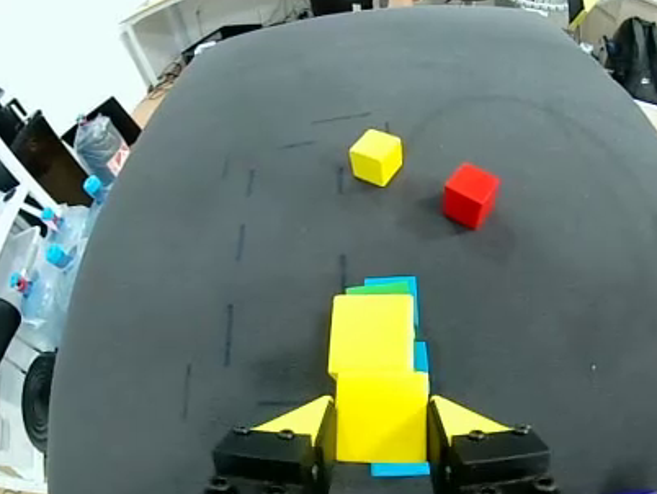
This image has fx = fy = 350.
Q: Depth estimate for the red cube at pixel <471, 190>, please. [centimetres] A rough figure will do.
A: Close to 23 centimetres.
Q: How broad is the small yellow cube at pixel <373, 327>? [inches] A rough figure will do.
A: 1 inch, roughly.
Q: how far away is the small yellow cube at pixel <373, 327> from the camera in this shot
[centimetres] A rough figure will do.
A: Maybe 12 centimetres.
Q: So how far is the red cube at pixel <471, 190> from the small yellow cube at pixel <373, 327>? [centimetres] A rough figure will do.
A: Roughly 14 centimetres in a straight line.
